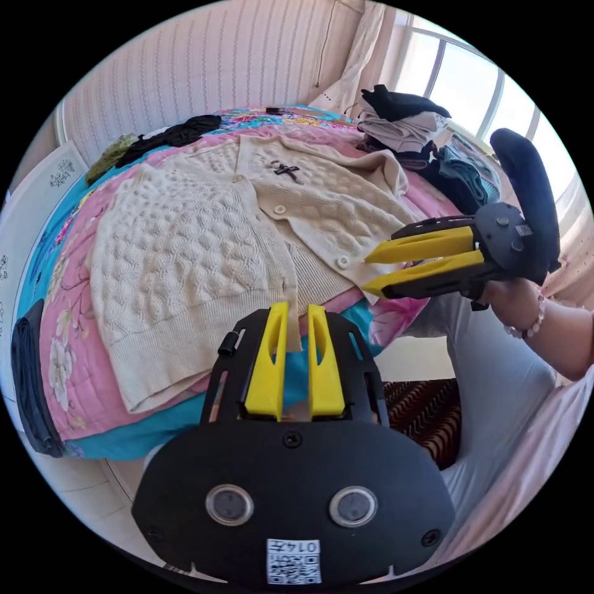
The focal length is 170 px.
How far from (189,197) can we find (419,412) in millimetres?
599

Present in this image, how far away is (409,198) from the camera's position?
0.320 meters

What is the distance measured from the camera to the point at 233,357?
0.259ft

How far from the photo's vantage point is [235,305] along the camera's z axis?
6.55 inches

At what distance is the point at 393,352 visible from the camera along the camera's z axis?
2.517 feet

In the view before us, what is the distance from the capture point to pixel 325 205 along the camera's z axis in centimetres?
21.1

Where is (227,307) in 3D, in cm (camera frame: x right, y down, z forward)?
(-7.1, 0.3, 16.4)

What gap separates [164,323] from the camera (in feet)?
0.479

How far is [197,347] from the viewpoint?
0.150 m

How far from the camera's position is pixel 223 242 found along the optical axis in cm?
18.9

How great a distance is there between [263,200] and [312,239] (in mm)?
110

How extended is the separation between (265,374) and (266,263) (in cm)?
13.5

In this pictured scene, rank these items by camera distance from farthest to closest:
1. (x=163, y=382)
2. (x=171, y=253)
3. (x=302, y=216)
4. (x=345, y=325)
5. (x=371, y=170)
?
(x=371, y=170)
(x=302, y=216)
(x=171, y=253)
(x=163, y=382)
(x=345, y=325)

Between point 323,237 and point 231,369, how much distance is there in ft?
0.614

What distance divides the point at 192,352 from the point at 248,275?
0.096 m

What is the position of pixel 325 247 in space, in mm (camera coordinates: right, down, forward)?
(32, -67, 201)

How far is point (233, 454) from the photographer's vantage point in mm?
40

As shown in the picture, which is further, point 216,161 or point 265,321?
point 216,161

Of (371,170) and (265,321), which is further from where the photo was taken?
(371,170)

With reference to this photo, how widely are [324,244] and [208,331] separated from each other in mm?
162

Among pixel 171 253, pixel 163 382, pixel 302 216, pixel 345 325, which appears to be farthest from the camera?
pixel 302 216

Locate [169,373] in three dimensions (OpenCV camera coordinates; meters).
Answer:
(-0.126, 0.068, 0.135)
